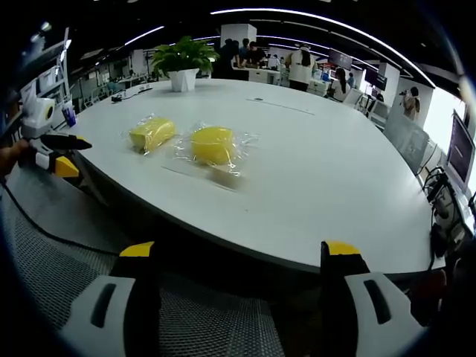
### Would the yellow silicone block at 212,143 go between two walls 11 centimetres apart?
yes

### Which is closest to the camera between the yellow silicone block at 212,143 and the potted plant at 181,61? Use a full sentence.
Between the yellow silicone block at 212,143 and the potted plant at 181,61, the one that comes first in depth is the yellow silicone block.

